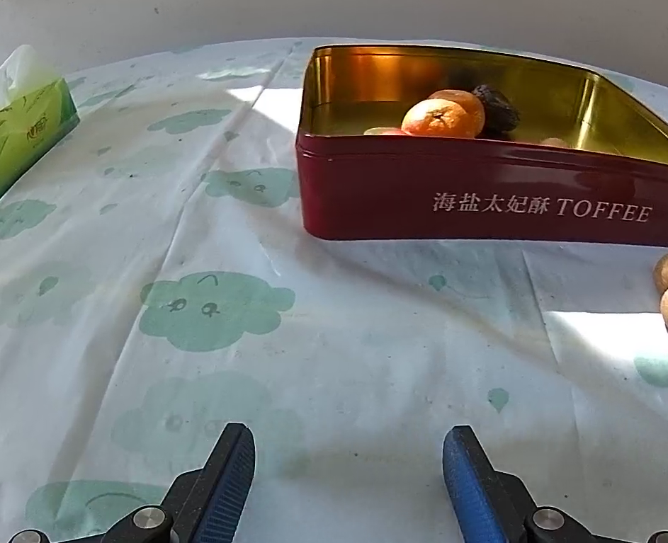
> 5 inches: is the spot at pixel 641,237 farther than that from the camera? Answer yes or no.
Yes
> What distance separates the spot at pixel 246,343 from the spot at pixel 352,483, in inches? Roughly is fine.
Approx. 3 inches
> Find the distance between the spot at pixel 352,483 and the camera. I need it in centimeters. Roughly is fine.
Approx. 12 centimeters
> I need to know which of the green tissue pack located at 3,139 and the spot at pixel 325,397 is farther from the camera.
The green tissue pack located at 3,139
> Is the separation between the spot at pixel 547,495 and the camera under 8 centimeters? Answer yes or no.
No
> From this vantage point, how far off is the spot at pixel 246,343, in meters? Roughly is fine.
Approx. 0.16 meters
